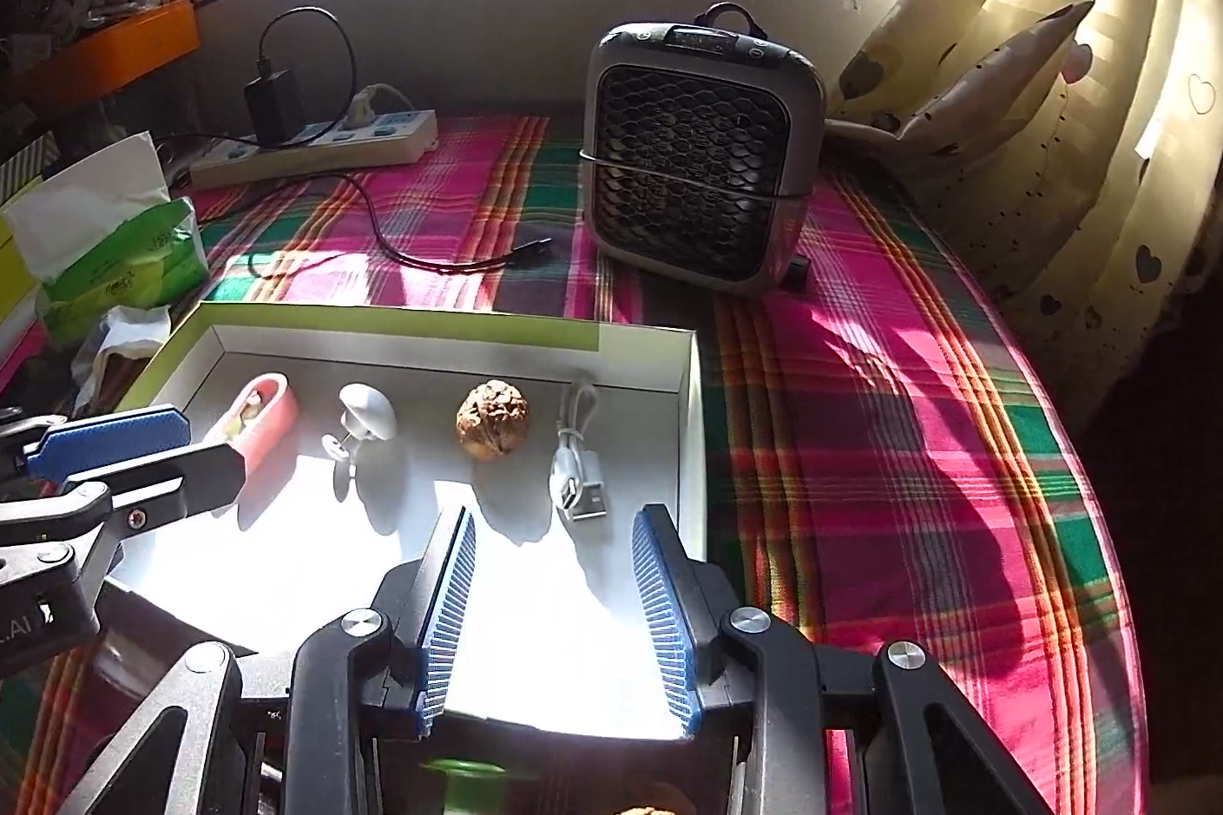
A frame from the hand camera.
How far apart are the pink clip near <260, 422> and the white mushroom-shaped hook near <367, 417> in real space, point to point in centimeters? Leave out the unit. 5.1
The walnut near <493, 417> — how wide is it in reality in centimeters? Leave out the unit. 2.7
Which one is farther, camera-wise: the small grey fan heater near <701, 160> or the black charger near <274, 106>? black charger
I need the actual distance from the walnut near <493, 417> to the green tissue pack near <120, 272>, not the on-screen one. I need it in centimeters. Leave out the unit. 28.8
